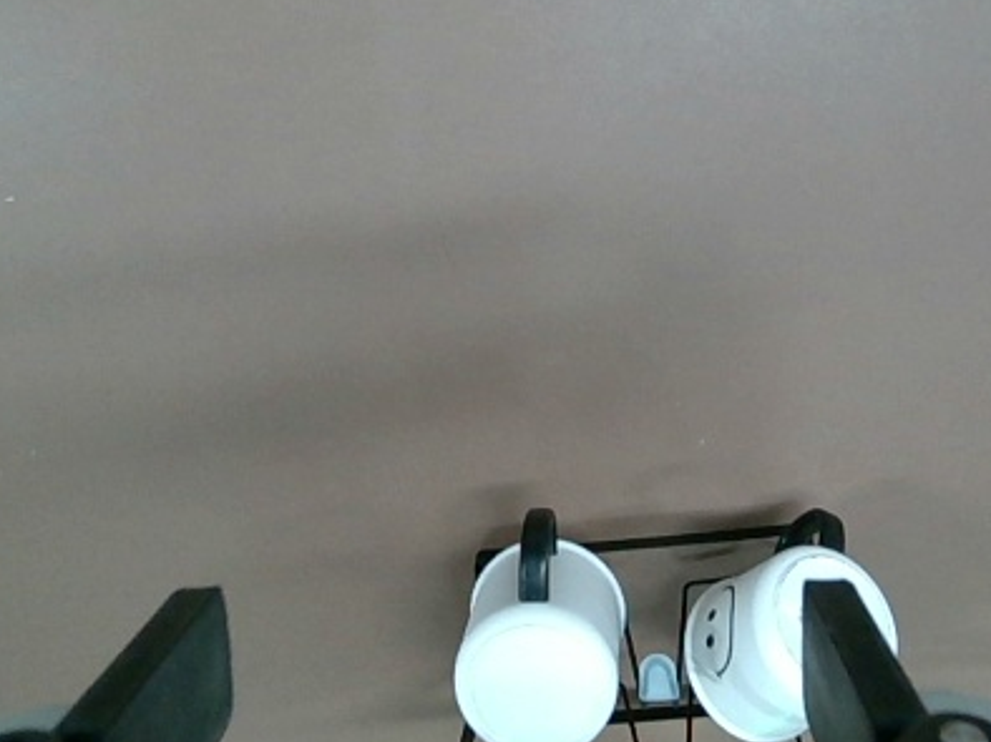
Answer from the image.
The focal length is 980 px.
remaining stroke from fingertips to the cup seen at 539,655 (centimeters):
31.9
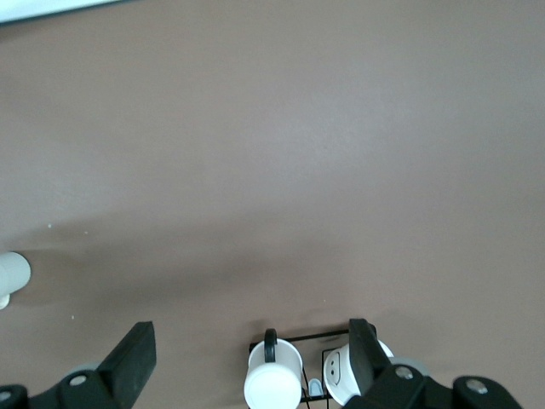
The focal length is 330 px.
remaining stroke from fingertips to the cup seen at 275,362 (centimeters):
31.3
